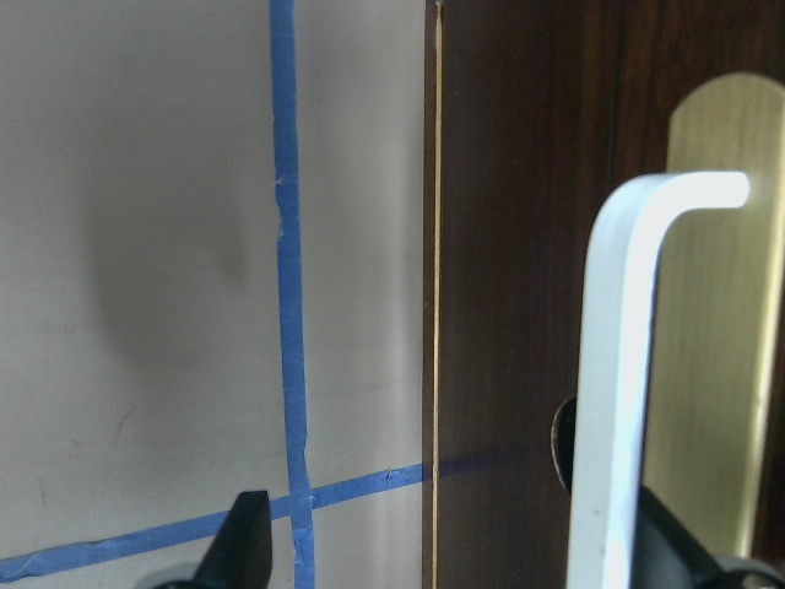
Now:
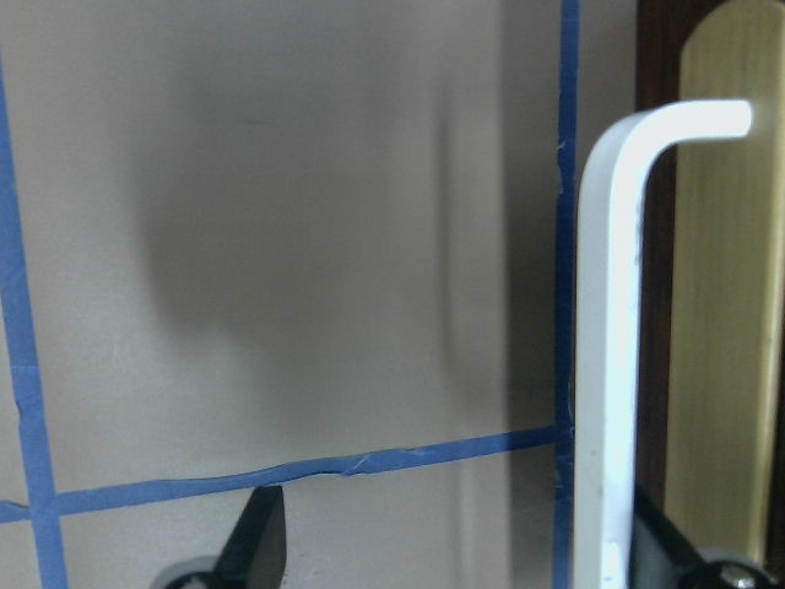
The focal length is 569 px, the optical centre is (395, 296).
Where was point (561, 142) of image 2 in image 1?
[278, 178]
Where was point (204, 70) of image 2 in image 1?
out of view
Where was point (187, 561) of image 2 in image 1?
out of view
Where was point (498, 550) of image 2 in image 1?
out of view
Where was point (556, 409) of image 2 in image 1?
[290, 477]
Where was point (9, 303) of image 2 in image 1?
out of view
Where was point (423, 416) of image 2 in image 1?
[112, 501]
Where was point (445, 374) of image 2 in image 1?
[140, 450]
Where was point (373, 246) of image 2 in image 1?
[25, 301]
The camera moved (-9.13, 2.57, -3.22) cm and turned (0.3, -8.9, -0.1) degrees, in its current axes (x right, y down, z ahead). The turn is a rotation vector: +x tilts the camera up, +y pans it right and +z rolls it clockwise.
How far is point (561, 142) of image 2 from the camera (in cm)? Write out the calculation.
Match in image 1: (278, 178)
Lens distortion: small
Without the rotation = (278, 178) rotated by (-0.3, 8.9, 0.1) degrees = (368, 183)
Shift in x = 368 - 561 = -193 px
Pixels from centre = 368 - 395 = -27 px
Depth = (focal length · move right - pixels from centre · move ahead) / shift = (569 · (-9.13) - (-27) · (-3.22)) / (-193) = (-5194.97 - 86.94) / (-193) = -5281.91 / (-193) = 27.4 cm
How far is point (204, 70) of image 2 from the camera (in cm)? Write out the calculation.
Match in image 1: out of view, so can't triangulate
Estimated depth ≈ 22.8 cm
